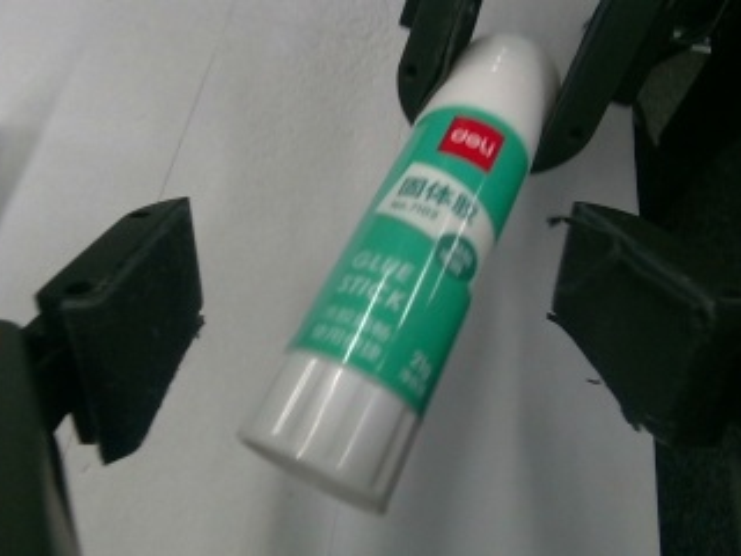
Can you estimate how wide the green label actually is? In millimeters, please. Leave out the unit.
21

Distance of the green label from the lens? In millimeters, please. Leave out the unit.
80

